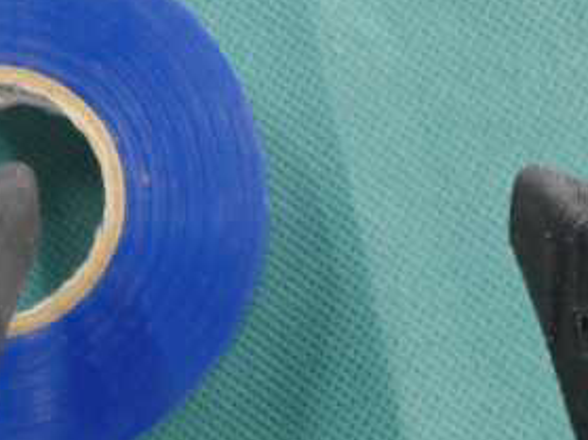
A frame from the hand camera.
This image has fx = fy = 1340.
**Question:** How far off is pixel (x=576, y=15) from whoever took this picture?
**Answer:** 19.4 centimetres

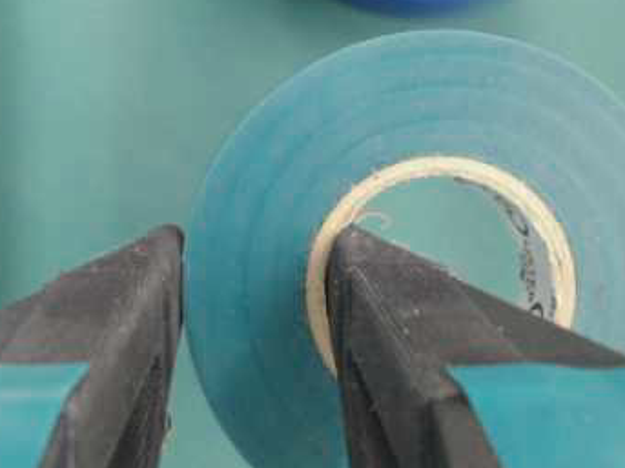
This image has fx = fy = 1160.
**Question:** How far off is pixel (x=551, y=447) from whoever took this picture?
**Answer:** 7.8 centimetres

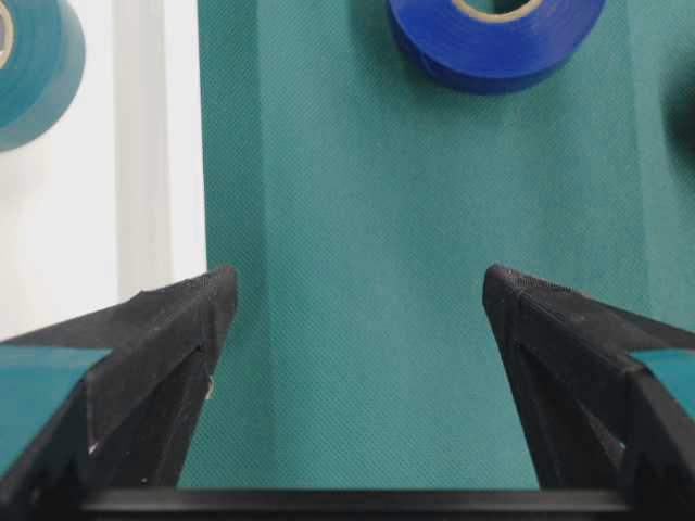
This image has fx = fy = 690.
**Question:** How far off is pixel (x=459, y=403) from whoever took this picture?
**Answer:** 23.1 centimetres

